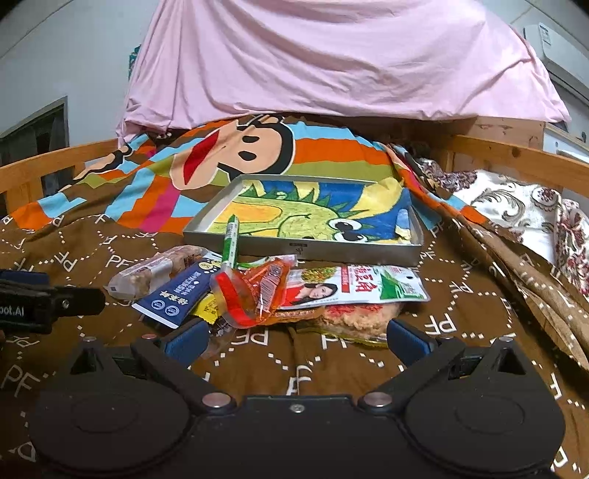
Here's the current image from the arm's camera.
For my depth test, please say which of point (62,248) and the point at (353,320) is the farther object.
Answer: point (62,248)
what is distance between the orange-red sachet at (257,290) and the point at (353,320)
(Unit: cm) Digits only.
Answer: 9.3
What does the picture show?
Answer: A black gripper faces a pile of colourful packets in front of a shallow grey tray, on a brown patterned cloth with a cartoon-print cloth and a pink cloth behind.
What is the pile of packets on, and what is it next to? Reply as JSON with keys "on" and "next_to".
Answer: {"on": "brown patterned cloth", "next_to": "grey tray"}
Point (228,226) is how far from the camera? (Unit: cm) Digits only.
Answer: 35.7
